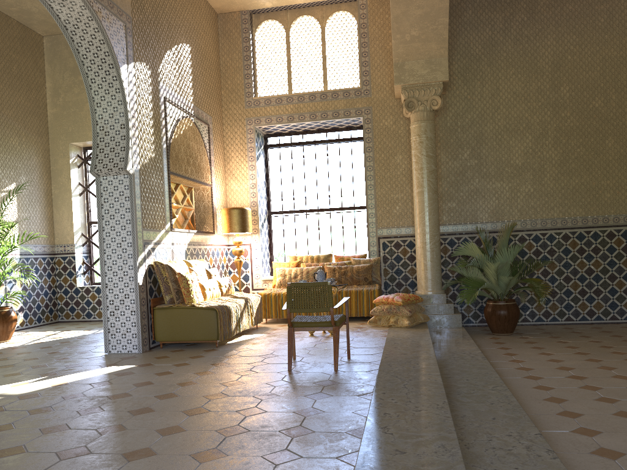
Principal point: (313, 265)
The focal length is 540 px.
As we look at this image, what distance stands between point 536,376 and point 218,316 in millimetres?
5243

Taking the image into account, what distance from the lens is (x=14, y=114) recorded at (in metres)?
13.8

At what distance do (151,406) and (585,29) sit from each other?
1268 centimetres

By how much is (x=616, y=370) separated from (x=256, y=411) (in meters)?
5.75

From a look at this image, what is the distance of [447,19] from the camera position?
11574mm

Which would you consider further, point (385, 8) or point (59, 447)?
point (385, 8)

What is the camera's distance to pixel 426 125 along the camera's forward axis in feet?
40.8

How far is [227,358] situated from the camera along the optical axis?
8.53 m

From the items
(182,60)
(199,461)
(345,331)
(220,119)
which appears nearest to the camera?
(199,461)

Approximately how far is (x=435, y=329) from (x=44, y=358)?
774 cm

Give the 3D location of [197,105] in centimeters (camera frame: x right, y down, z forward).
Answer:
(-268, -369, 1251)

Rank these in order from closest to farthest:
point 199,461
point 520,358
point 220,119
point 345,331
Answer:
point 199,461 < point 520,358 < point 345,331 < point 220,119

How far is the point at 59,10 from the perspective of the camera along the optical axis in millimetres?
8357

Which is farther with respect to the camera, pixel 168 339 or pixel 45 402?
pixel 168 339

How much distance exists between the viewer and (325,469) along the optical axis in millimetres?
3964

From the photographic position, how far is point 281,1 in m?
13.6

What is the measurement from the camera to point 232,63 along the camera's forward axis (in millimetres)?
14144

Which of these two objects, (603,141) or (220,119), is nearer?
(603,141)

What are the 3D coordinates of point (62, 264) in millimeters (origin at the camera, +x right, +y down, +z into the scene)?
(-7019, -34, 15140)

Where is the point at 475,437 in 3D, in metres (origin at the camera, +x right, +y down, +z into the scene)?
(1.50, 1.60, 5.03)

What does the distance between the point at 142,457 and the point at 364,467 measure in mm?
1804

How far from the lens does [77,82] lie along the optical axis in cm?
1491

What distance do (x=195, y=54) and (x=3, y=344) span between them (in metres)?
7.60
